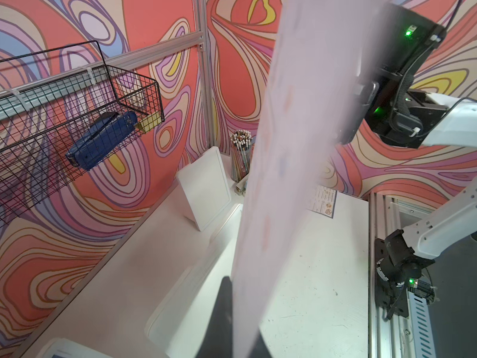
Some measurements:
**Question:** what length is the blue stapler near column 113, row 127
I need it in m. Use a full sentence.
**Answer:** From one end to the other, the blue stapler near column 113, row 127 is roughly 0.144 m.

